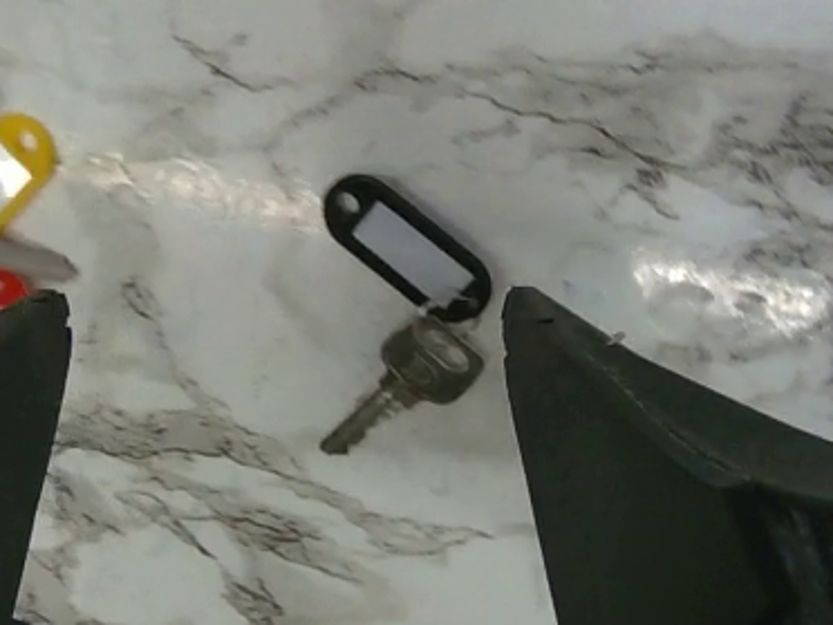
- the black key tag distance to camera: 22cm
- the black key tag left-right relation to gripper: right
